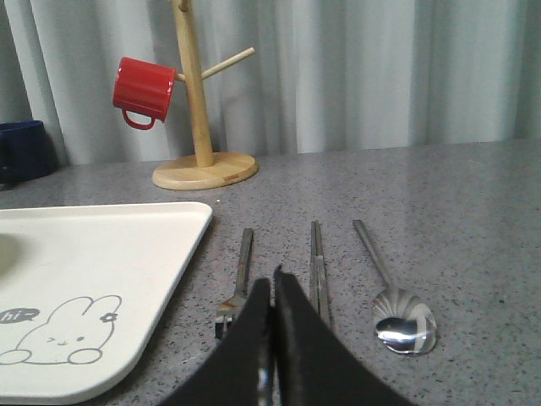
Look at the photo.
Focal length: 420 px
The gripper's remaining advance to be level with the tray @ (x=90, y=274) is 0.205 m.
The lateral move that lines the hand up with the fork handle @ (x=241, y=285) is 0.024 m left.
From the end effector fingertips to the spoon it is 0.161 m.
Aligning the TCP with the tray requires a shift to the left.
The forward distance from the fingertips along the tool axis to the fork handle @ (x=241, y=285) is 0.173 m.
